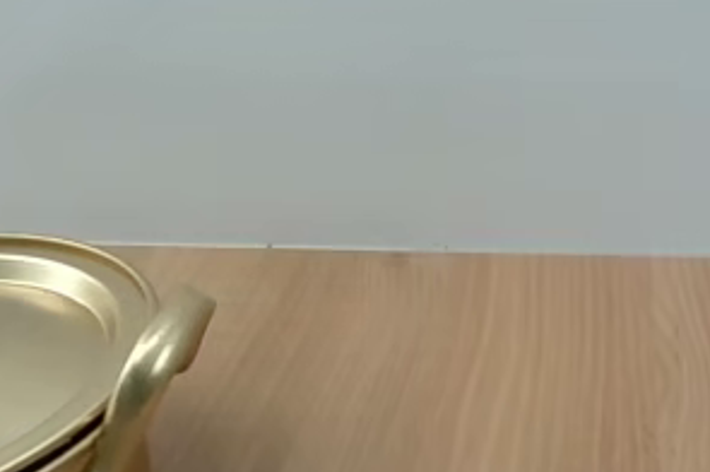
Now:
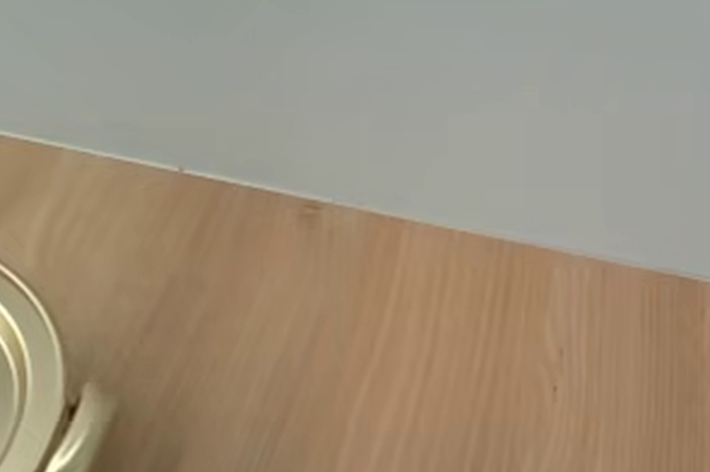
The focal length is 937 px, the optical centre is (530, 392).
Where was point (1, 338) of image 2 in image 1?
[95, 310]
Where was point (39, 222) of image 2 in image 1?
hidden
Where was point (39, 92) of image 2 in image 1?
[132, 192]
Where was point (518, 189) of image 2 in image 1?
[601, 194]
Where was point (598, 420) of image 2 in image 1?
out of view
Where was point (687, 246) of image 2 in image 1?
out of view
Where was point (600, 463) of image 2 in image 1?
out of view
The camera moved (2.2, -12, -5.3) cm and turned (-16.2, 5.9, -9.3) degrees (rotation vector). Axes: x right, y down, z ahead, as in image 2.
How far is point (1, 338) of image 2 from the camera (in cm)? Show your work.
Match in image 1: (95, 310)
Lens distortion: small
Without the rotation = (95, 310) rotated by (16.2, -5.9, 9.3) degrees = (-26, -75)
Disparity in y = -75 - 338 = -413 px
Pixels from centre = -75 - 392 = -467 px
Depth = (focal length * move down - pixels from centre * move ahead) / disparity = (937 * (-12) - (-467) * (-5.3)) / (-413) = (-11244 - 2475.1) / (-413) = -13719.1 / (-413) = 33.2 cm
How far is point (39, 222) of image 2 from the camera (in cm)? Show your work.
Match in image 1: hidden, so can't triangulate
Estimated depth ≈ 45.6 cm
